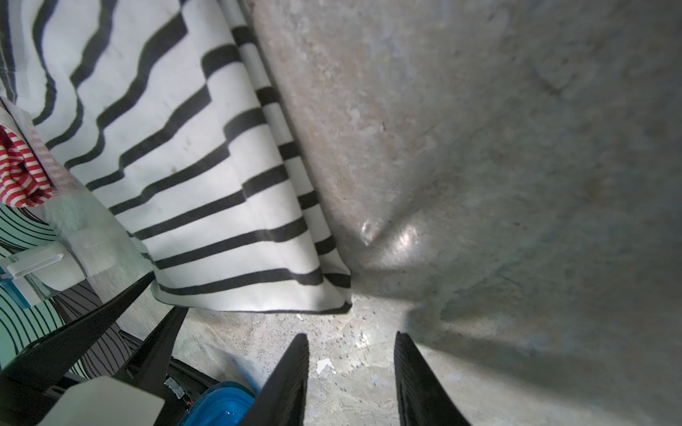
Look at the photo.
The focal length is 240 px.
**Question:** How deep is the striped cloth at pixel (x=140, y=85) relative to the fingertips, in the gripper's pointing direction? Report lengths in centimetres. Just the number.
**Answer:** 4.1

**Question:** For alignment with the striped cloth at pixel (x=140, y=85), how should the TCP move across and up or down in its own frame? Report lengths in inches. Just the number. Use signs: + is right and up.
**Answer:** -3.1, 3.4

